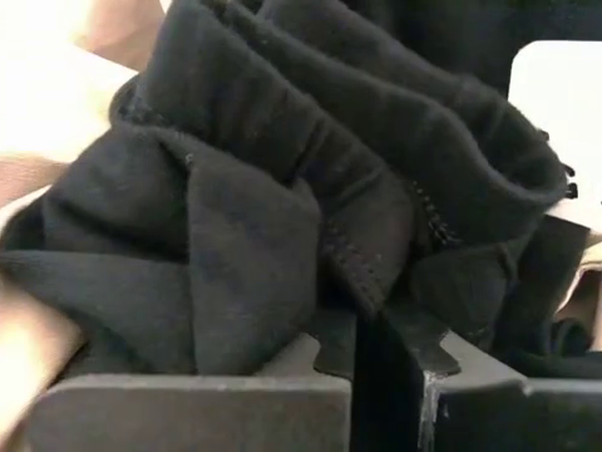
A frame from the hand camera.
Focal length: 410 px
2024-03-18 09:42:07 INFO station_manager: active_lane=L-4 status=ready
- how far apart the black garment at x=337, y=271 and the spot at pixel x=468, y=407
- 0.046 m
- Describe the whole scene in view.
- A bunched-up piece of black fabric with visible stitching fills most of the view, just beyond the dark jaws of a gripper. Around it are pale, blurry surfaces, with a white object at the upper right and a blurred skin-toned shape at the lower left.
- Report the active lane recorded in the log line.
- Lane L-4
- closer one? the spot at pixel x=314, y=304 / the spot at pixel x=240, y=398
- the spot at pixel x=240, y=398
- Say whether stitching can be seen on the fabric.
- Yes, lines of stitching are visible on the fabric.
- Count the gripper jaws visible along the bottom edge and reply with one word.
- Two
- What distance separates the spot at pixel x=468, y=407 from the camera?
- 0.043 m
